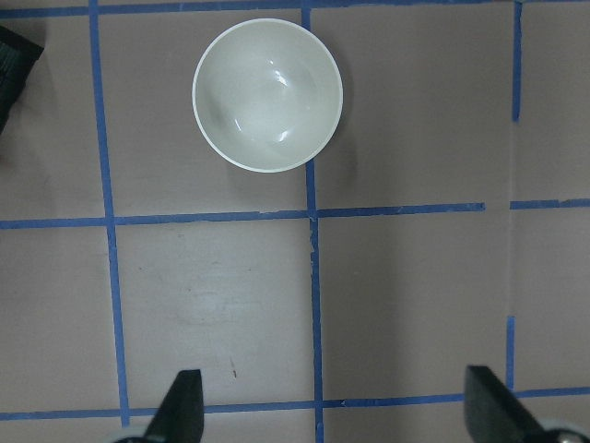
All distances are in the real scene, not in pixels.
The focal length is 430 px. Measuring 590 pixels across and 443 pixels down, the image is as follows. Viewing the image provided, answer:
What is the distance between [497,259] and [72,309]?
515 millimetres

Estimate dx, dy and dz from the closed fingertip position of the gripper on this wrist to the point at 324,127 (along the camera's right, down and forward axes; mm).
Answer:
(16, -158, 293)

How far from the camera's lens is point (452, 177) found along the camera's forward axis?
505mm

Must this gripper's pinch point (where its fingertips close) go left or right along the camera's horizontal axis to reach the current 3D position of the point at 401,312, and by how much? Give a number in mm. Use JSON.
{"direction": "right", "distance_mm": 114}

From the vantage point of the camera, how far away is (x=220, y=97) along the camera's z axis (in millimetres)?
467

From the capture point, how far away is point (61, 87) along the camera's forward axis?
0.48m

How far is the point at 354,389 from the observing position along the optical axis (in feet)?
1.74

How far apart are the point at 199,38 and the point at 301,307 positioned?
33.5cm

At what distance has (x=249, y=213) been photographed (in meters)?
0.51

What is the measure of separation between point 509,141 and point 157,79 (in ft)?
1.36

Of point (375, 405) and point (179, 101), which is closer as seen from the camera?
point (179, 101)

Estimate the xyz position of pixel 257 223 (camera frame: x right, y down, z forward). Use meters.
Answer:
(-0.047, 0.001, 0.506)

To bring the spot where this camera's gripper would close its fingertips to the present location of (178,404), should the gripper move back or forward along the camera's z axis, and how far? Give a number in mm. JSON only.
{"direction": "back", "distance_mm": 39}

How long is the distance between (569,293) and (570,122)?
20.7 centimetres

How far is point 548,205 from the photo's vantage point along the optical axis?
0.51m

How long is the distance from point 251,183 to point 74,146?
0.680 feet

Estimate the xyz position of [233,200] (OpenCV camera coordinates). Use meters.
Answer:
(-0.075, -0.027, 0.504)

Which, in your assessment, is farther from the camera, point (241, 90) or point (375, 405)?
point (375, 405)

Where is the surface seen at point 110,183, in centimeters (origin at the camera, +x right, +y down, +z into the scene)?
(-21.8, -4.7, 49.7)

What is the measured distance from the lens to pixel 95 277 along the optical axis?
0.51 meters

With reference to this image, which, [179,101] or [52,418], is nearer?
[179,101]

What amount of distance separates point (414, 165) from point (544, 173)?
6.14 inches

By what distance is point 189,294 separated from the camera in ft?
1.68

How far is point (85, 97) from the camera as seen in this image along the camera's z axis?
0.49 metres

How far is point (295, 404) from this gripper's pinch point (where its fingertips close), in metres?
0.41
